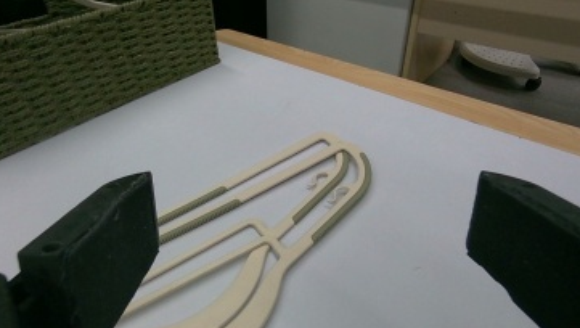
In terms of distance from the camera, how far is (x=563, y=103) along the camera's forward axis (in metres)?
1.562

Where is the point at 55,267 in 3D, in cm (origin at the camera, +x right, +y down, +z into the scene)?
(-3.9, 1.7, 5.7)

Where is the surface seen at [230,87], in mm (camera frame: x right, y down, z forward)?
(-85, -109, 495)

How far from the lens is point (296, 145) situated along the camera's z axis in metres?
0.379

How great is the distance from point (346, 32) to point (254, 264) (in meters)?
1.542

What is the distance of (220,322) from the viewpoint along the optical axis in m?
0.231

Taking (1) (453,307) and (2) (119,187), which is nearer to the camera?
(2) (119,187)

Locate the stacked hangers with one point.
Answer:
(304,203)

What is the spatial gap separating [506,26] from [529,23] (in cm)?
6.7

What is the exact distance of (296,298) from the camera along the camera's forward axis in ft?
0.802

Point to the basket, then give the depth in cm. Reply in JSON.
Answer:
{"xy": [77, 68], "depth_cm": 40.3}

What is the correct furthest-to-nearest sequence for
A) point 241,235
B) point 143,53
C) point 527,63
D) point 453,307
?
point 527,63
point 143,53
point 241,235
point 453,307

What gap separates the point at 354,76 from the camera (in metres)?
0.547

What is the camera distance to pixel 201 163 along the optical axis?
0.365 meters

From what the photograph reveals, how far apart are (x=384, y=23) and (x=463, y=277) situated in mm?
1422

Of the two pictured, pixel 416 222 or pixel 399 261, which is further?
pixel 416 222

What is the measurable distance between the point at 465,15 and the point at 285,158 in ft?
4.168

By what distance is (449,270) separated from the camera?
257 mm

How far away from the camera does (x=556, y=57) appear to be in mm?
1192
